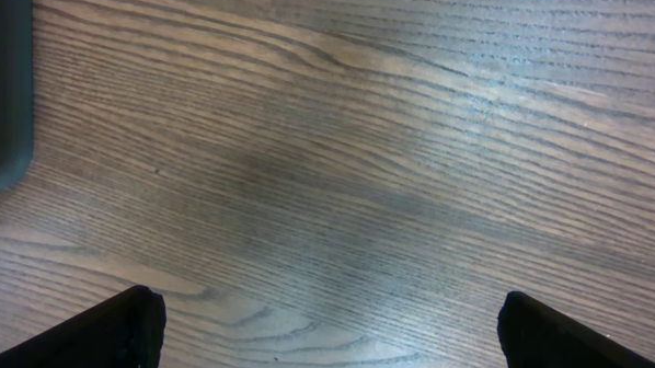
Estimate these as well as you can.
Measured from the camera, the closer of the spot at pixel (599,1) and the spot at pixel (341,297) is the spot at pixel (599,1).
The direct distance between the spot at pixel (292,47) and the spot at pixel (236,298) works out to fifteen centimetres.
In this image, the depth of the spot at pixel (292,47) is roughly nineteen centimetres.
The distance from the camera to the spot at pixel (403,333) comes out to twenty-one centimetres.
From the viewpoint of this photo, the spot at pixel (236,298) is twenty-two centimetres away.
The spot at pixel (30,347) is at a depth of six centimetres.
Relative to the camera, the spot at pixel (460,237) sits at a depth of nineteen centimetres.
